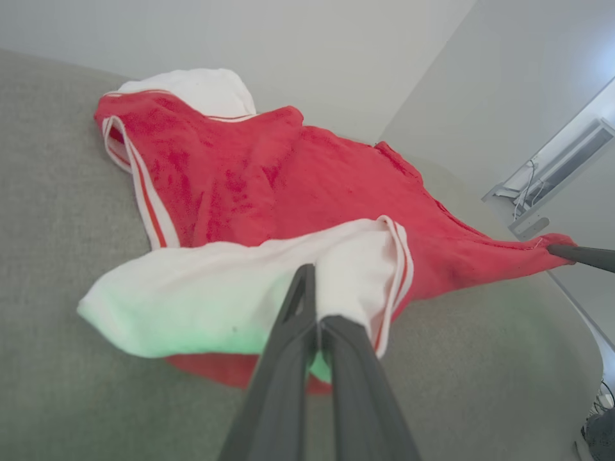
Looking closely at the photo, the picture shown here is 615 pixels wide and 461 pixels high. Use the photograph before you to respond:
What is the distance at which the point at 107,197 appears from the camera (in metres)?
0.210

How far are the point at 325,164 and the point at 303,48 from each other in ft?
0.992

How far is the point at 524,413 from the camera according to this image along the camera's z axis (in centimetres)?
27.0

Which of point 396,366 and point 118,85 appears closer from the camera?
point 396,366

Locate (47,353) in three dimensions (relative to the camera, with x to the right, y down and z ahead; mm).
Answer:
(-117, 55, 143)

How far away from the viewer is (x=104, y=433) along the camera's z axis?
136 millimetres

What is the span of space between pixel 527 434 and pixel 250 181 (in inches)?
12.52

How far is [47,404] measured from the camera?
0.437 ft

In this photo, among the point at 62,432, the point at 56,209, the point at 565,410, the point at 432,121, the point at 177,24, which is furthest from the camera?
the point at 432,121

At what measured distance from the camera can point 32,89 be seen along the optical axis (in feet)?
0.843

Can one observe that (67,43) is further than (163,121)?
Yes

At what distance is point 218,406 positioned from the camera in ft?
0.532

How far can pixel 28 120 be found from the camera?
230mm

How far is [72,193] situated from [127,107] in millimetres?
90

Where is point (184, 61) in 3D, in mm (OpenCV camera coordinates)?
(-190, -262, 484)

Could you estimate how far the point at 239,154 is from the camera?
287 mm

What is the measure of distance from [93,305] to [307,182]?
22.0 centimetres

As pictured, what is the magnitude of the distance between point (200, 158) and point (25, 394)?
0.172m

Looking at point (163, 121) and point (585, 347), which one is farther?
point (585, 347)

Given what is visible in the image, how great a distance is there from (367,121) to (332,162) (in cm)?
42.6

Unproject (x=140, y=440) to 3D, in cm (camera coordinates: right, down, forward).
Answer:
(-7.3, 9.2, 14.0)

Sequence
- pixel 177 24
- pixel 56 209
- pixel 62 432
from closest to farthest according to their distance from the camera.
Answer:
1. pixel 62 432
2. pixel 56 209
3. pixel 177 24

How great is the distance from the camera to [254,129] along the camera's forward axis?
318mm
